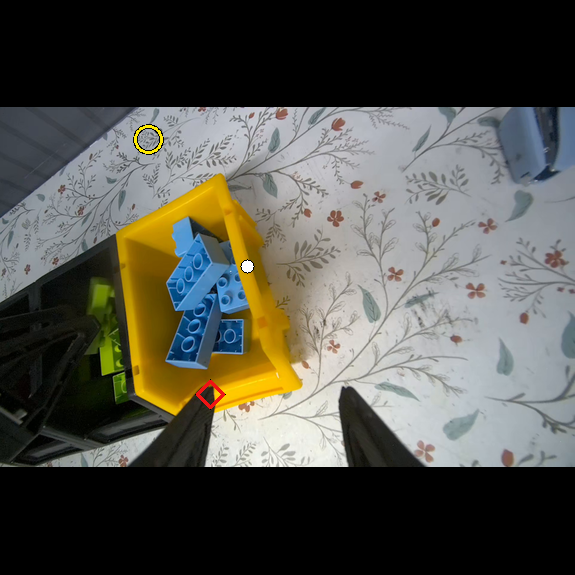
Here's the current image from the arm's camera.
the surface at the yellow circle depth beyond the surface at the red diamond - 22.9 centimeters
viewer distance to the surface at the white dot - 15.4 centimeters
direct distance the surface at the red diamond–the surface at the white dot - 8.6 centimeters
